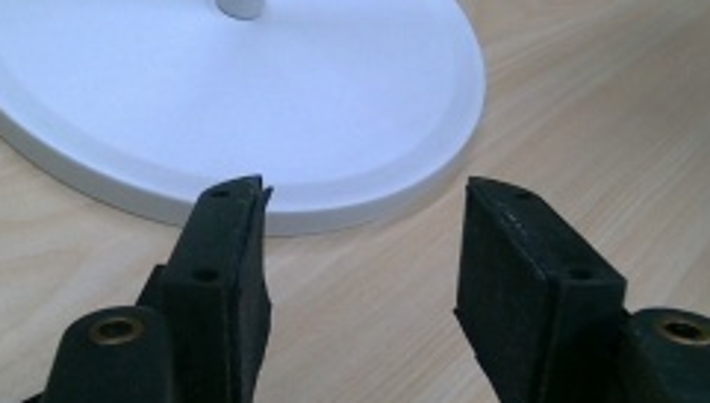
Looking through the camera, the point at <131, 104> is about 20.6 centimetres away.
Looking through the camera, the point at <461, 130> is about 24.6 centimetres away.
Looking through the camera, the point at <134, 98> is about 20.8 centimetres away.
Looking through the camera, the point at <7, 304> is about 16.3 centimetres away.
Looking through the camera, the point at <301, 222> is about 20.2 centimetres away.
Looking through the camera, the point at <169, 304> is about 7.7 centimetres away.
